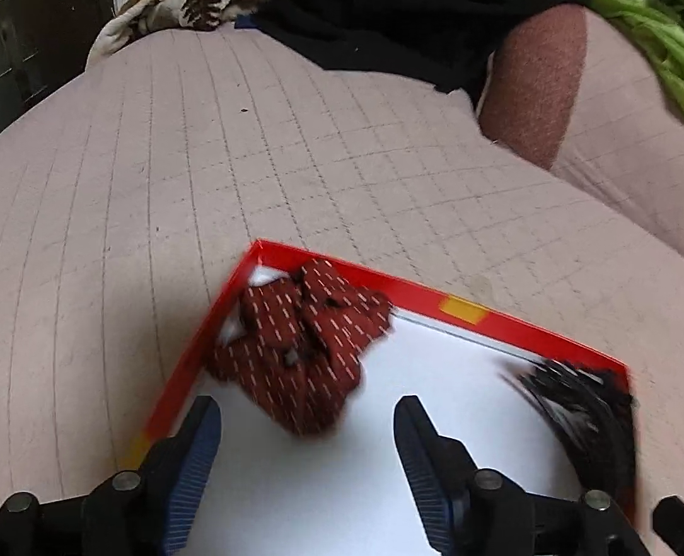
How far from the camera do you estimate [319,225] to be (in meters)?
0.271

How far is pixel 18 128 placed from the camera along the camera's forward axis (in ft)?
1.072

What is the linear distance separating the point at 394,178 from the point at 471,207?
0.071m

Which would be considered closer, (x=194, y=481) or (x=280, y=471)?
(x=194, y=481)

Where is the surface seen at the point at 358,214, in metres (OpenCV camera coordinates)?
(0.012, -0.047, 0.285)

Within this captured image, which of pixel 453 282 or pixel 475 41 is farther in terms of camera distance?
pixel 475 41

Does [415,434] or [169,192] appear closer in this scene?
[415,434]

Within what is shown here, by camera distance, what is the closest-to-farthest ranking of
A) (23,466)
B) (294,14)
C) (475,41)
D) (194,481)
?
(194,481) < (23,466) < (475,41) < (294,14)

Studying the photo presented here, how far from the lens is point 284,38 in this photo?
0.451 m

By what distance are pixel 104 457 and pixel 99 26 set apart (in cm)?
96.5

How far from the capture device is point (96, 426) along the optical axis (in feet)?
0.523

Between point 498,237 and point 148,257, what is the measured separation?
10.46 inches

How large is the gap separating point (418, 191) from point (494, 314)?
14.2 centimetres

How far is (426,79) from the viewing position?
17.37 inches

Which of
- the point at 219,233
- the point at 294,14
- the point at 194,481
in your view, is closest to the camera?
the point at 194,481

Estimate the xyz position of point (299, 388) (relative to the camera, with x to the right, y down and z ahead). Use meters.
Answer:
(-0.018, 0.048, 0.164)

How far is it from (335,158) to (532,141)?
0.862 feet

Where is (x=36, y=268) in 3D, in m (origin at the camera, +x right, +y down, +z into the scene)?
(-0.214, -0.011, 0.212)

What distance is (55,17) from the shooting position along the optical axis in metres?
0.527

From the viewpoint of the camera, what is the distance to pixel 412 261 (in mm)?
265

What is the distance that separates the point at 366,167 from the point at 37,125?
390mm

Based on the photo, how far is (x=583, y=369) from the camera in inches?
7.70

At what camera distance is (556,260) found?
0.979 ft
